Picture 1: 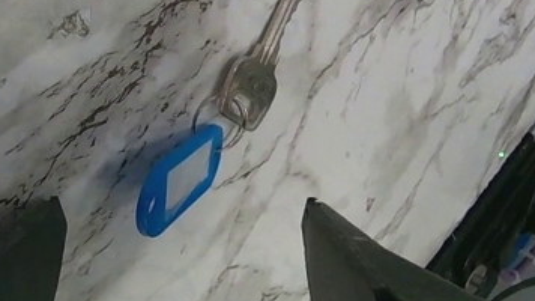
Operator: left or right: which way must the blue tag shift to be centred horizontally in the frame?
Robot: right
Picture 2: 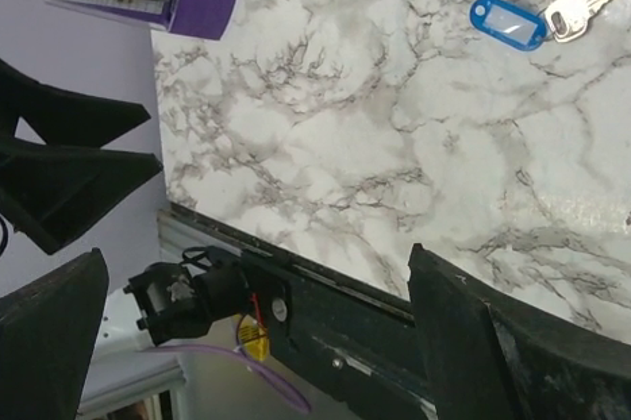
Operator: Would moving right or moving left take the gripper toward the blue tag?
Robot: right
